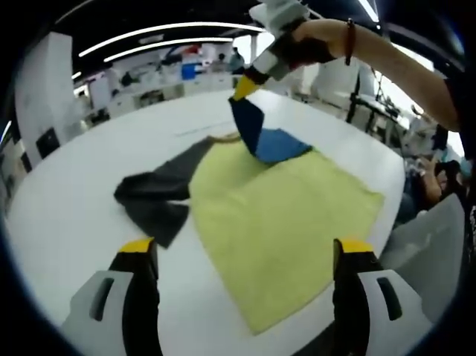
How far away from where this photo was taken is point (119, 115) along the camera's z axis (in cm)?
152.3

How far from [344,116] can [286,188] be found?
225.3 centimetres

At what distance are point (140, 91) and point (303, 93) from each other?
3.422 metres

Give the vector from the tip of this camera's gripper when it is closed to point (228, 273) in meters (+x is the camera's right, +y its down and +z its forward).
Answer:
(-0.017, 0.073, 0.043)

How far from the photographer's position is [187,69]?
1.868 metres

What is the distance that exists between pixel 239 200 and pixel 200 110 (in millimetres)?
528

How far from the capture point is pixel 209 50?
15.329 feet

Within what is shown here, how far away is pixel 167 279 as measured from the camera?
15.1cm

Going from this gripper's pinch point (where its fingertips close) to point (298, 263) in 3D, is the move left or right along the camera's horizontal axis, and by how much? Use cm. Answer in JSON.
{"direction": "right", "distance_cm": 7.4}

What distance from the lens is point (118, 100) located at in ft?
4.621

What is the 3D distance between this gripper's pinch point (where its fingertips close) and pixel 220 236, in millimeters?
98

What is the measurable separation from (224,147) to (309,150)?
0.222 meters

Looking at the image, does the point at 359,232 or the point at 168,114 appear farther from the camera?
the point at 168,114

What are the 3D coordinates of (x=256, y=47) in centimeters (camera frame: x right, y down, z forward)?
(45.9, -481.4, 458.5)

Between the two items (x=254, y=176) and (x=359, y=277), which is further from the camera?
(x=254, y=176)

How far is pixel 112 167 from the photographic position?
32.5 cm

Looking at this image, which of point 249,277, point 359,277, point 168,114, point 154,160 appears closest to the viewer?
point 359,277

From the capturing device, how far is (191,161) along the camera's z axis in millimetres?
340

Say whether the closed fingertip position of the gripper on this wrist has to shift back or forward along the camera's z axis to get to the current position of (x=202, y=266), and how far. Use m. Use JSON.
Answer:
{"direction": "forward", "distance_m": 0.048}

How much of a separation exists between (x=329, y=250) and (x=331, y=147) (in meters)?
0.329

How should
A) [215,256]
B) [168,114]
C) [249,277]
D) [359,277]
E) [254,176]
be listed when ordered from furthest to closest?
[168,114] > [254,176] > [215,256] > [249,277] > [359,277]

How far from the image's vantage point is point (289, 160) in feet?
1.163

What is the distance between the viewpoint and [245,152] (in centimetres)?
36.9

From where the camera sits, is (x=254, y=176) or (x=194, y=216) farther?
(x=254, y=176)

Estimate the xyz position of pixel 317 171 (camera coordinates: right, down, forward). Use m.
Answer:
(0.163, -0.007, 0.328)

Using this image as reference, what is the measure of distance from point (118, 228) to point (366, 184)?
1.718 feet

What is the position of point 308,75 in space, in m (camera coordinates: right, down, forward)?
(1.763, -2.697, 3.428)
